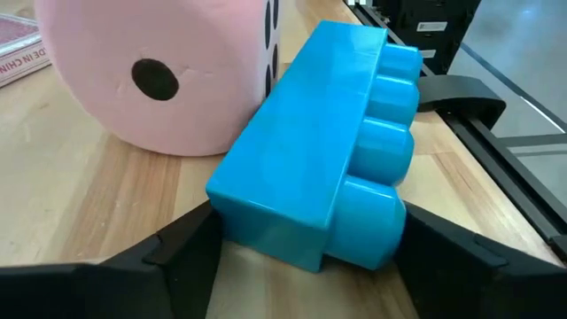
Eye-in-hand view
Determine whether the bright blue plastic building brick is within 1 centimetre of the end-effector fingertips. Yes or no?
no
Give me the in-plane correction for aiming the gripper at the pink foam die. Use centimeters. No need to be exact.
The move is 5 centimetres to the left and 5 centimetres up.
